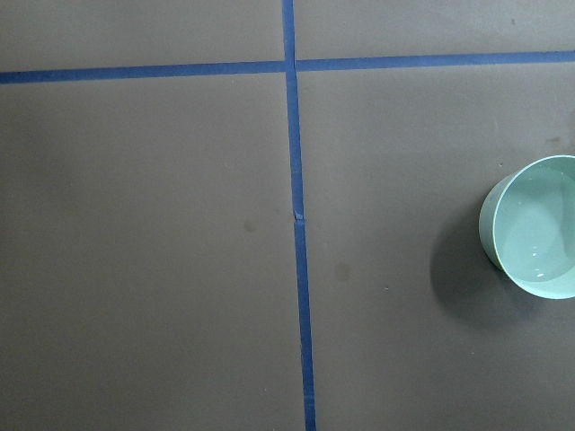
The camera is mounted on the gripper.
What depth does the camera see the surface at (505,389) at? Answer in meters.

Approx. 0.394 metres.

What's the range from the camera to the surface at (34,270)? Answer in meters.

Approx. 0.359 metres.

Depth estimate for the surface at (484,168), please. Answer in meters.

Approx. 0.380 metres.

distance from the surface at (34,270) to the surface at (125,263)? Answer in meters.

Approx. 0.077 metres.

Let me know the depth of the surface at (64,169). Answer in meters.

Approx. 0.355 metres.

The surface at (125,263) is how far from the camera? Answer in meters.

Approx. 0.363 metres.

